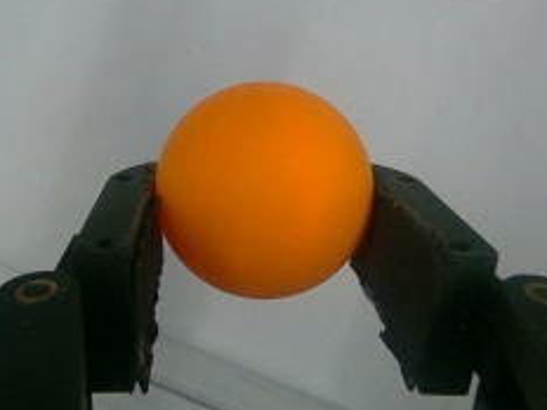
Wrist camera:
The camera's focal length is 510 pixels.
The physical width of the orange ball comes out to 3.4 cm.
The distance between the lens and the orange ball is 7.5 cm.
